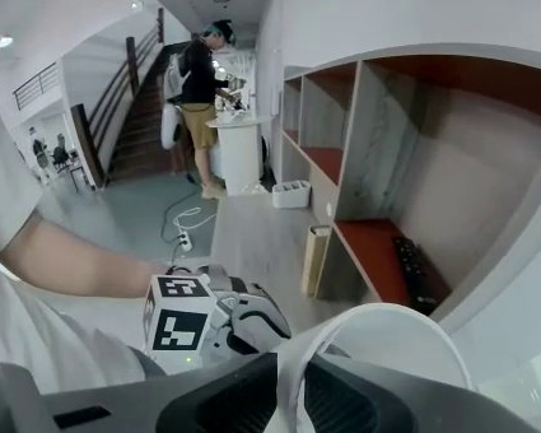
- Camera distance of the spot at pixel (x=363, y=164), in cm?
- 31.3 centimetres.
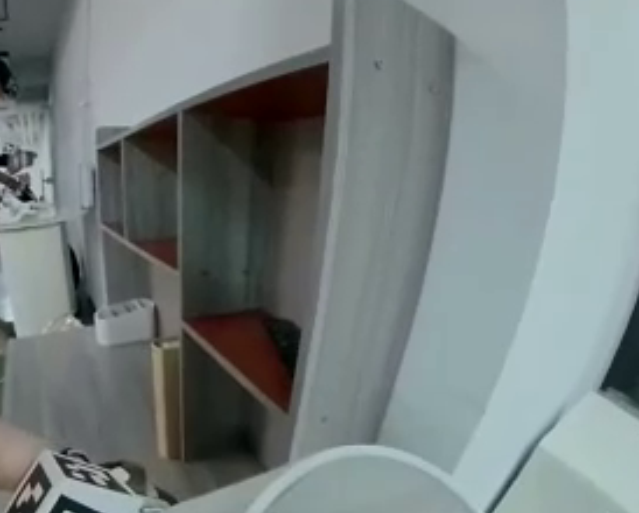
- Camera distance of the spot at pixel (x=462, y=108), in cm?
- 30.8 centimetres.
